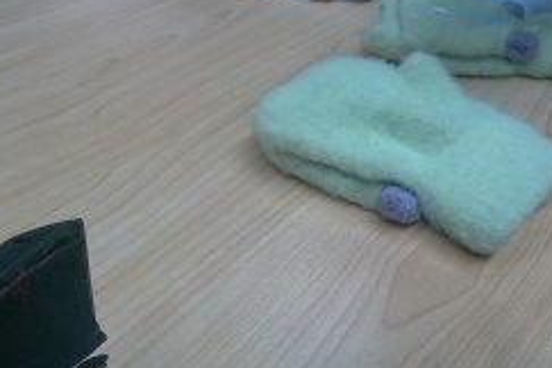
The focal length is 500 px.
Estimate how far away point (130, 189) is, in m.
0.199
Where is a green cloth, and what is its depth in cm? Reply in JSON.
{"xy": [371, 126], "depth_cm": 18.5}
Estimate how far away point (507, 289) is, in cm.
15.5
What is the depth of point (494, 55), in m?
0.251
